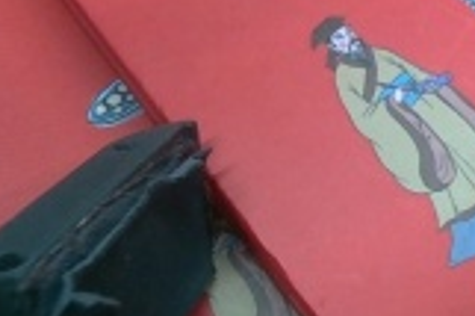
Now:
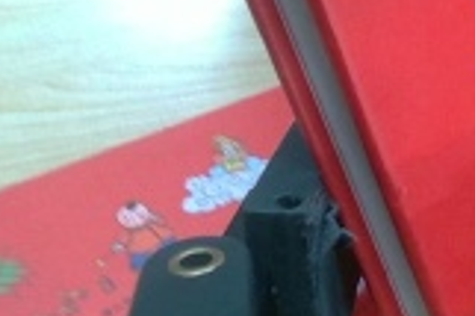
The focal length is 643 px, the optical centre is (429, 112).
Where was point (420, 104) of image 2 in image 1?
moved
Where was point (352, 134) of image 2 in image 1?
moved
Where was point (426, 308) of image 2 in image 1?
moved
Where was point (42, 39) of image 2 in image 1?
out of view
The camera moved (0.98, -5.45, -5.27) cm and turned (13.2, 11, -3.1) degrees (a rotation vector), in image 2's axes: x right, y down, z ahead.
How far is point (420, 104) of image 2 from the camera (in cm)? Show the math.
Match in image 1: it moved, so can't triangulate
Depth ≈ 6.7 cm
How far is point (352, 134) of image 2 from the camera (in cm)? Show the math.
Match in image 1: it moved, so can't triangulate
Depth ≈ 6.3 cm
